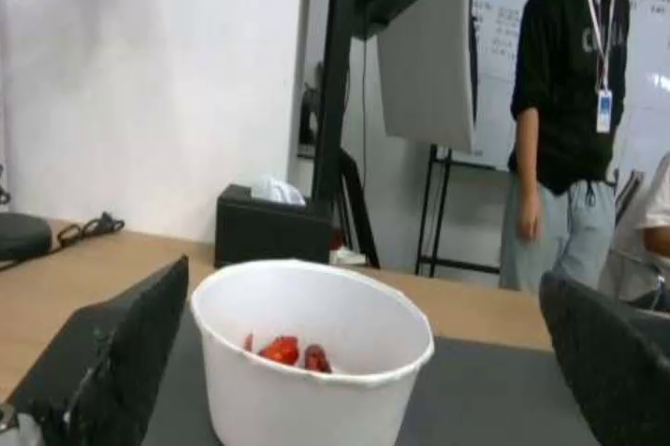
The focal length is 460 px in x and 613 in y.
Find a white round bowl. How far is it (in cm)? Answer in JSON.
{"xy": [311, 384], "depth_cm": 35.2}
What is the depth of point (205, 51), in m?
0.84
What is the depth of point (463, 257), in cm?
312.5
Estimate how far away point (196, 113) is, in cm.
86.7
